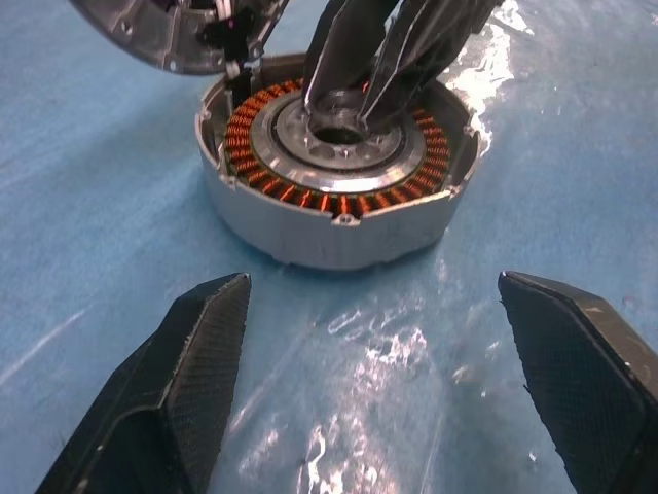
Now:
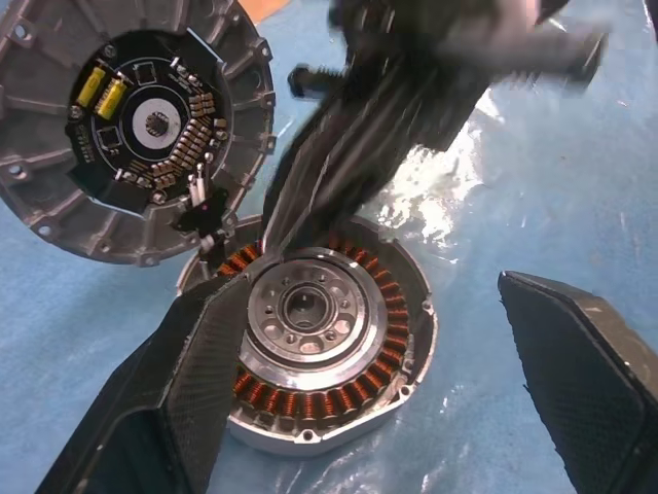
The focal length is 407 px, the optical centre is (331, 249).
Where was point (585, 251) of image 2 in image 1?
[625, 136]
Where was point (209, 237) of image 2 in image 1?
[235, 63]
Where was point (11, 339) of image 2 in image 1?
[30, 178]
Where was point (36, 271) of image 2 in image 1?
[56, 125]
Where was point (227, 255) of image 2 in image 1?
[252, 92]
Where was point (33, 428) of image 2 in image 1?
[49, 249]
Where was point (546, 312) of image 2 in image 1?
on the gripper
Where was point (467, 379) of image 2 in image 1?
[505, 231]
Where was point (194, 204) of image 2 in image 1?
[221, 17]
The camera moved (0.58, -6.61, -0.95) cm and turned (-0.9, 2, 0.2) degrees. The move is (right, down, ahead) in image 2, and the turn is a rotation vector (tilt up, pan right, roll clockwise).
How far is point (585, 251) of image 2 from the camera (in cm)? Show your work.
Same point in image 1: (625, 136)
Lens distortion: small
Without the rotation = (625, 136) rotated by (0.9, -2, -0.2) degrees = (605, 131)
Shift in y = 131 − 251 = -120 px
Pixels from centre = 131 − 249 = -118 px
Depth = (focal length × move down − pixels from centre × move ahead) ÷ shift = (407 × (-6.61) − (-118) × (-0.95)) ÷ (-120) = (-2690.27 − 112.1) ÷ (-120) = -2802.37 ÷ (-120) = 23.4 cm
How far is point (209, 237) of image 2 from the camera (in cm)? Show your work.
Same point in image 1: (235, 63)
Lens distortion: small
Without the rotation = (235, 63) rotated by (0.9, -2, -0.2) degrees = (218, 54)
Shift in y = 54 − 237 = -183 px
Pixels from centre = 54 − 249 = -195 px
Depth = (focal length × move down − pixels from centre × move ahead) ÷ shift = (407 × (-6.61) − (-195) × (-0.95)) ÷ (-183) = (-2690.27 − 185.25) ÷ (-183) = -2875.52 ÷ (-183) = 15.7 cm
